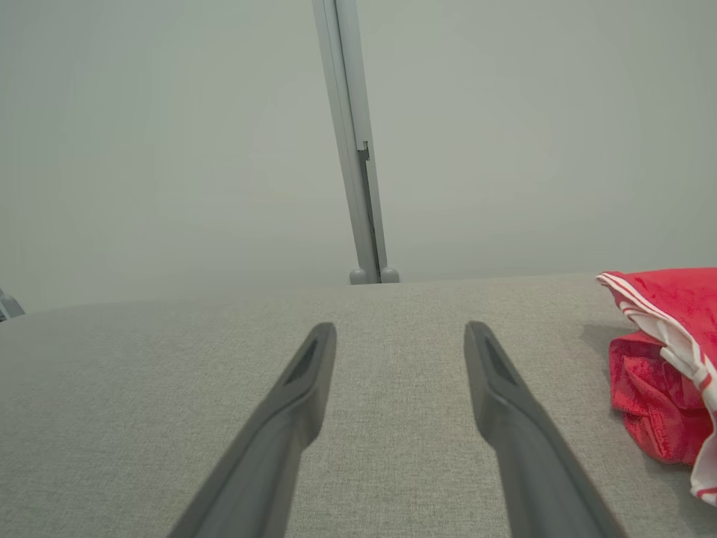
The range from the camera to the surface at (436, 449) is 24.3 centimeters.
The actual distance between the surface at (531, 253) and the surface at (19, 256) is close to 127.0 centimeters.
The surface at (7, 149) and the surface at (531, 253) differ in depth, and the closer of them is the surface at (531, 253).
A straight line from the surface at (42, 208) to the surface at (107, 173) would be 22.3 centimeters long.
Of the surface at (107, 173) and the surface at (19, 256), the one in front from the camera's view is the surface at (107, 173).
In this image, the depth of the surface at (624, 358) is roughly 25.2 centimeters.
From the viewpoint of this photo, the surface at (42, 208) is 92.9 centimeters away.
